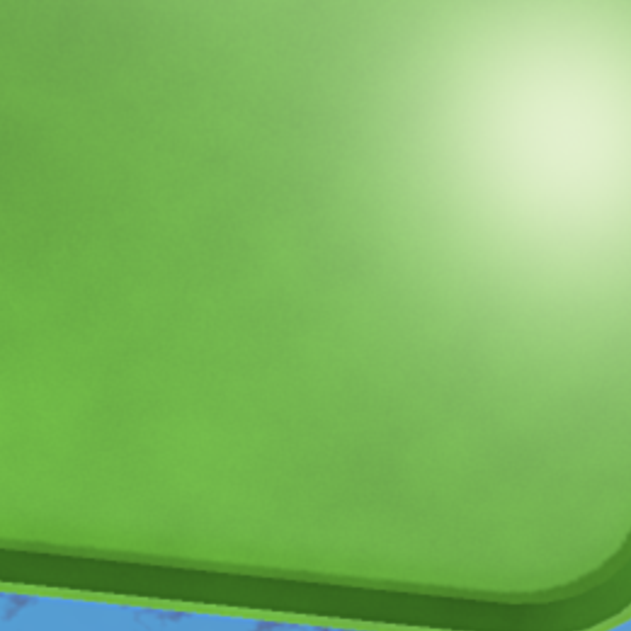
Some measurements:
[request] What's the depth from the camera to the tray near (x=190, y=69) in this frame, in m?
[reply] About 0.214 meters.
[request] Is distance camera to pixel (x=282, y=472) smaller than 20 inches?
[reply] Yes.
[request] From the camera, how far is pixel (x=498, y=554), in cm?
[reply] Its depth is about 28.3 centimeters.
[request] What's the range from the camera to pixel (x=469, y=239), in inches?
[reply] 9.3 inches from the camera.
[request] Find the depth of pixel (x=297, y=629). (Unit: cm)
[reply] Maybe 29.9 centimeters.
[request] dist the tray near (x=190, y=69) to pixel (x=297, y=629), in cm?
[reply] About 15.3 centimeters.
